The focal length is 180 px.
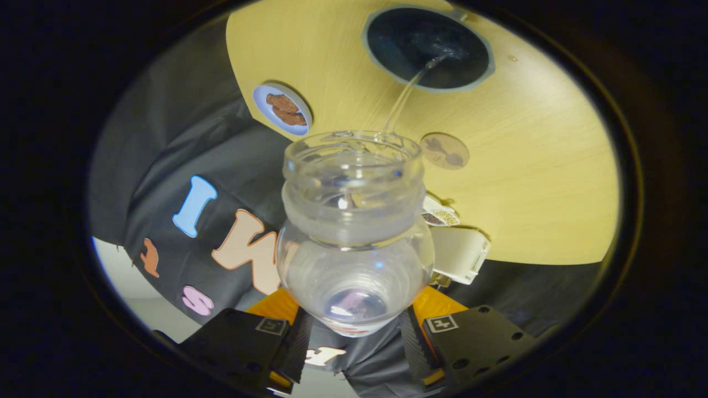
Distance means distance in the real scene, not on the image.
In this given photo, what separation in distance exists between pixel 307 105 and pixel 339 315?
440mm

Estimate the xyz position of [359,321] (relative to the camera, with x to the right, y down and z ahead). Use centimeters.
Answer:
(0.0, 6.4, 7.1)

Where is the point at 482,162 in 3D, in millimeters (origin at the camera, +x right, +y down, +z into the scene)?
(196, -79, 231)

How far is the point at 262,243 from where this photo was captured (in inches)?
25.57

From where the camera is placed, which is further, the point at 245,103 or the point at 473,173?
the point at 245,103

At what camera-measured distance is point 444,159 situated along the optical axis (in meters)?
0.29

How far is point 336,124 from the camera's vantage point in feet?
1.23

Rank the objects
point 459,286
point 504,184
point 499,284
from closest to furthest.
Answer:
point 504,184
point 499,284
point 459,286

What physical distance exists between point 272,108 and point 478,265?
71.0 cm

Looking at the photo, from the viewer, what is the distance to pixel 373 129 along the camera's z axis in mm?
329

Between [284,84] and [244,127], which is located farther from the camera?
[244,127]

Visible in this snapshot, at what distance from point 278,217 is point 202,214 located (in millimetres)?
385

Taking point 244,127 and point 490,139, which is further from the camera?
point 244,127

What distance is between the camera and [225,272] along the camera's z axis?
0.59 m

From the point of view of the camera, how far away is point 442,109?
0.622 ft

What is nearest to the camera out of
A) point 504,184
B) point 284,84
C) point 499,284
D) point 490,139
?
point 490,139

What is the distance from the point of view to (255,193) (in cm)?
65.9

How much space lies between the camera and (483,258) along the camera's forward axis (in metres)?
0.38

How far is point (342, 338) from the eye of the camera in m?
0.69

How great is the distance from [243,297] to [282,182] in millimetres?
630

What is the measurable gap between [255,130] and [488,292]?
1.36m

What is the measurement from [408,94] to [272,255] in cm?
74.0

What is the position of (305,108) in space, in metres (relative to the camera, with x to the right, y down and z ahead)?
(-0.113, -0.242, 0.325)
